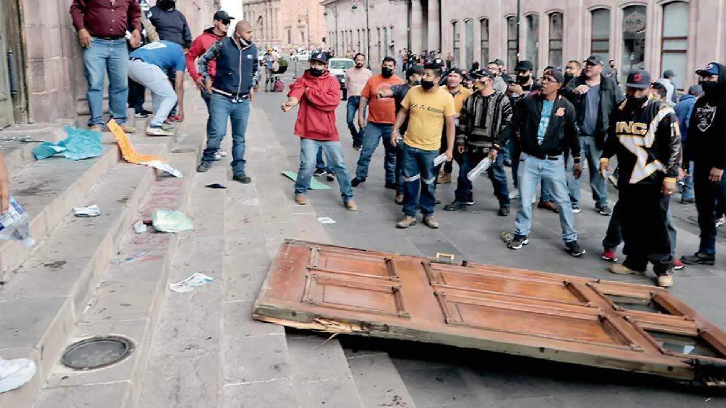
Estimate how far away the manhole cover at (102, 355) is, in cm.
361.1
